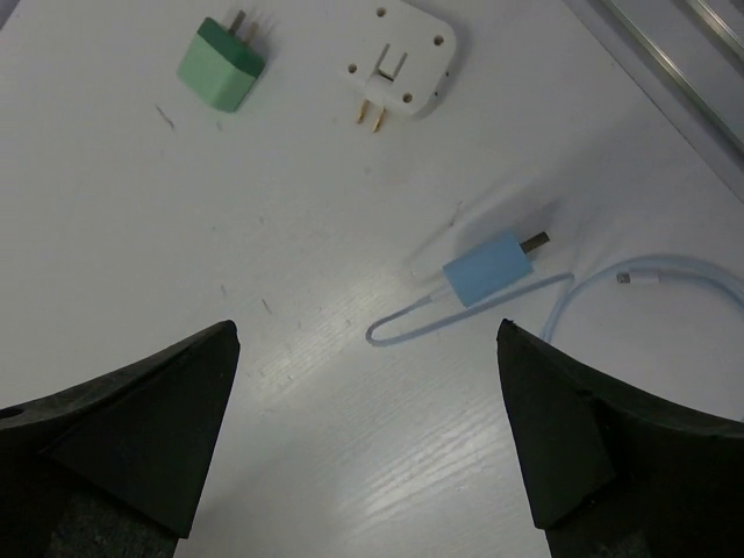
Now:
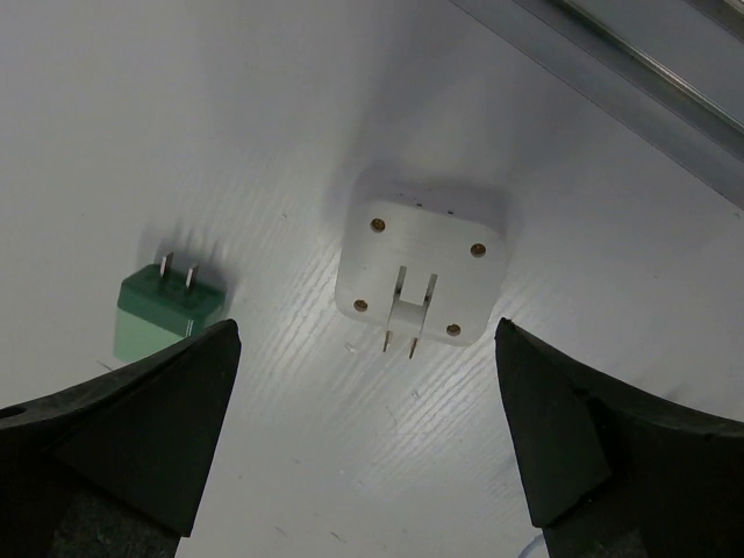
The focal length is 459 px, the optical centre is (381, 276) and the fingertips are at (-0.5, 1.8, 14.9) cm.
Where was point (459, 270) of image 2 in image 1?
[423, 52]
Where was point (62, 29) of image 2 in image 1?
out of view
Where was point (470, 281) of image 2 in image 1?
[427, 62]
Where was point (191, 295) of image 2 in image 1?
[246, 48]
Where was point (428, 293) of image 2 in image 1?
[398, 67]
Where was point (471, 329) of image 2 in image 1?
[419, 98]
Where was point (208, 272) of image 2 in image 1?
[261, 43]
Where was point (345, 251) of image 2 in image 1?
[356, 27]
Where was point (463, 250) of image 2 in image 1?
[429, 38]
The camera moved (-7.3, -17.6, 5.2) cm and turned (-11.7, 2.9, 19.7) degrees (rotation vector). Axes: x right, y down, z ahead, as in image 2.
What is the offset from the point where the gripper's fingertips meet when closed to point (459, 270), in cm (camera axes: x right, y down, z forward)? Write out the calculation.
Match in image 1: (423, 52)
Lens distortion: small
Corrected for the turn = (423, 52) rotated by (11.7, -2.9, -19.7) degrees = (298, -75)
Disparity in y = -75 - 270 = -345 px
Pixels from centre = -75 - 276 = -351 px
Depth = (focal length * move down - pixels from centre * move ahead) / disparity = (459 * (-17.6) - (-351) * 5.2) / (-345) = (-8078.4 - (-1825.2)) / (-345) = -6253.2 / (-345) = 18.1 cm
Right of the camera = (x - centre x) * depth / focal length = (459 - 381) * 18.1 / 459 = 3.1 cm
Down from the camera = (y - centre y) * depth / focal length = (270 - 276) * 18.1 / 459 = -0.2 cm
Offset = (right, down, depth) - fingertips = (3.1, -0.2, 18.1) - (-0.5, 1.8, 14.9) = (3.6, -2.0, 3.2) cm
Would closing now pinch that exact spot? no
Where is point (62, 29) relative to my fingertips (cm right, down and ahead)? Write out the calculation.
Match in image 1: out of view, so can't triangulate
Estimated depth: about 18.4 cm
Right of the camera: about -13.0 cm
Down from the camera: about -10.1 cm
Offset = (right, down, depth) - fingertips = (-13.0, -10.1, 18.4) - (-0.5, 1.8, 14.9) = (-12.5, -11.9, 3.5) cm
Would closing now pinch that exact spot? no
